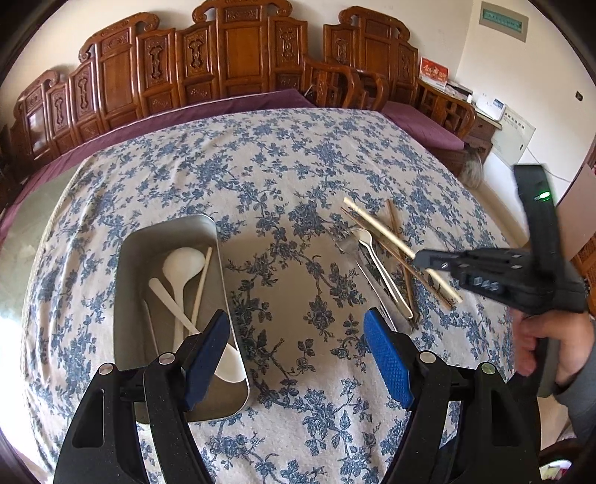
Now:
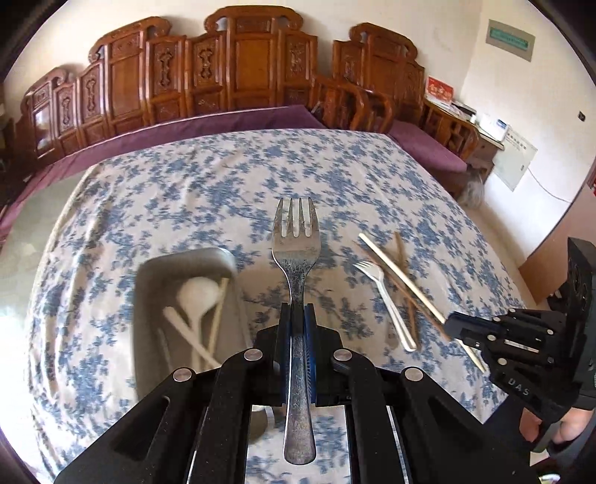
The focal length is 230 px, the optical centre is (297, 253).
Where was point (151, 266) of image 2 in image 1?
[135, 238]
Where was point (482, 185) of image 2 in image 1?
[481, 165]
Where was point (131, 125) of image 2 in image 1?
[124, 119]
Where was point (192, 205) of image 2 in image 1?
[181, 183]
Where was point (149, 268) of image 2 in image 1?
[133, 240]
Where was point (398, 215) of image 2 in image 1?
[391, 184]
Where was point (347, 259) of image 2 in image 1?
[336, 225]
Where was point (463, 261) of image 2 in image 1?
[461, 229]
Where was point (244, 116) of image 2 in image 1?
[236, 102]
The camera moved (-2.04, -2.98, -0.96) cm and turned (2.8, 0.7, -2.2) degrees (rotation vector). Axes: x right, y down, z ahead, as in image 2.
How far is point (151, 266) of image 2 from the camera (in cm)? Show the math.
Match in image 1: (135, 238)
Lens distortion: too large to triangulate
Estimated depth ~ 23.2 cm
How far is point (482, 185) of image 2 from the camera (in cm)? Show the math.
Match in image 1: (481, 165)
Lens distortion: too large to triangulate
Estimated depth ~ 132.2 cm
